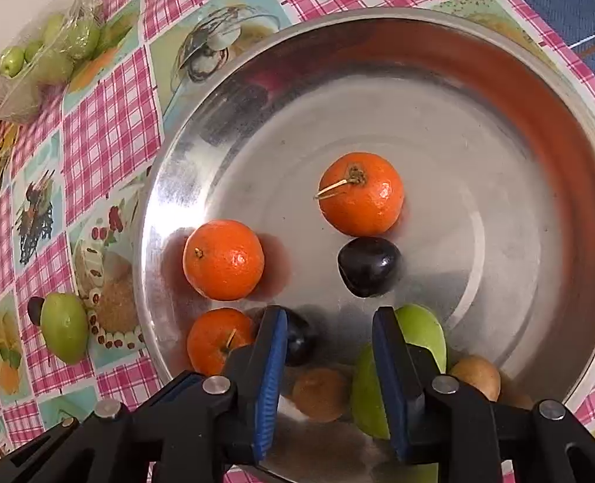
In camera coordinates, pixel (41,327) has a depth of 8 in.
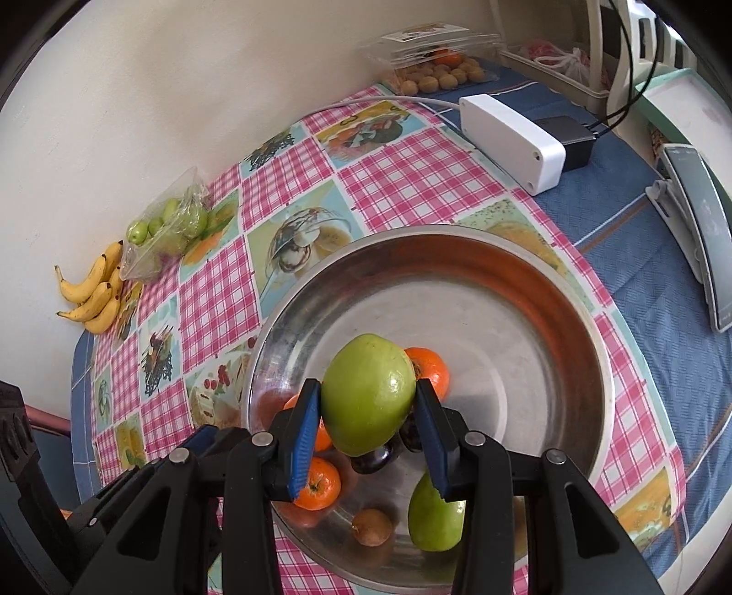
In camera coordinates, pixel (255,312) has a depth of 10 in.
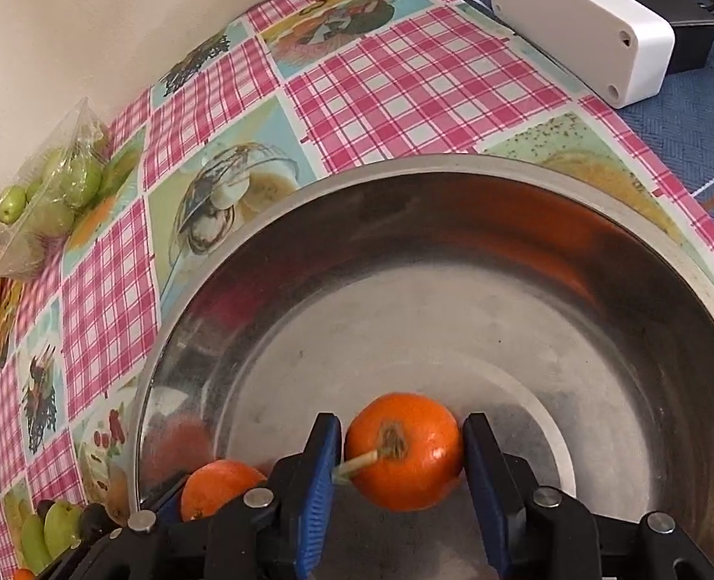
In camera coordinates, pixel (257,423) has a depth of 6 in.
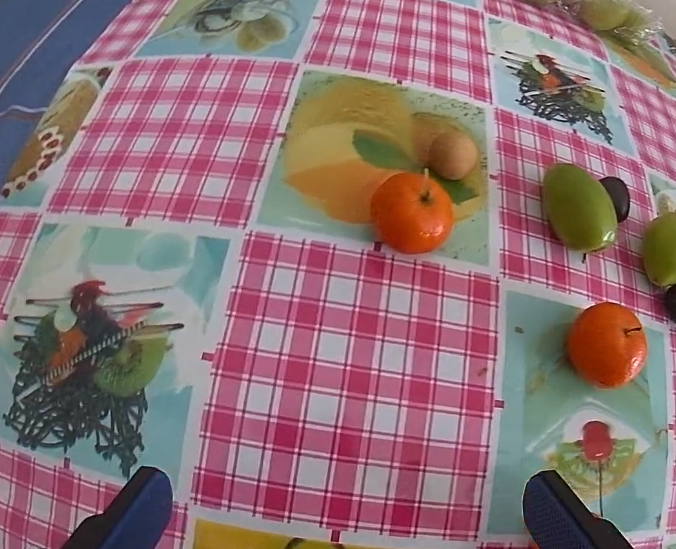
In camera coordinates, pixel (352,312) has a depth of 7 in.
